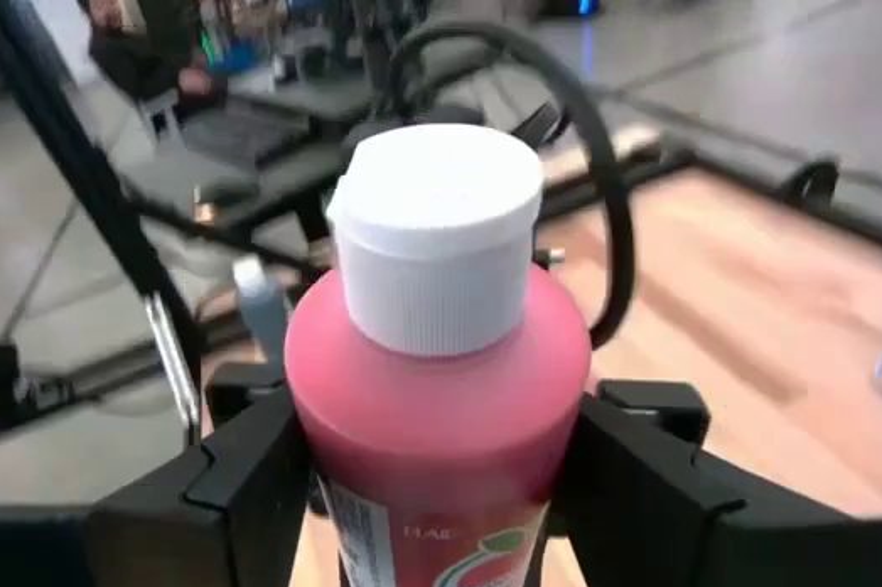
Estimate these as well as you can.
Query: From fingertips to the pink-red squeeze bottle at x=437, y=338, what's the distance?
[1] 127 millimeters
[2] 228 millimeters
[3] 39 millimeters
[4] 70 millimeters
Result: 3
